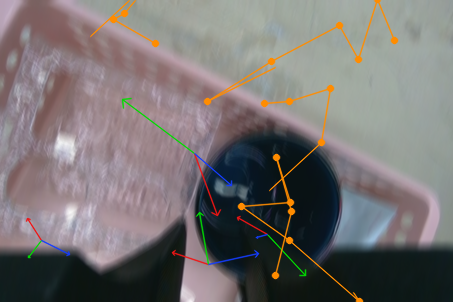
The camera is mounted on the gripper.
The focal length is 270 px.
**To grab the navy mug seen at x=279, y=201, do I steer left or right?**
To line up with the navy mug seen at x=279, y=201, the gripper must shift right.

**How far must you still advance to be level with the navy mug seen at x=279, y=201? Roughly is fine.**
Ignoring sideways offset, the navy mug seen at x=279, y=201 is ahead of the fingertips along the gripper's pointing direction by 5cm.

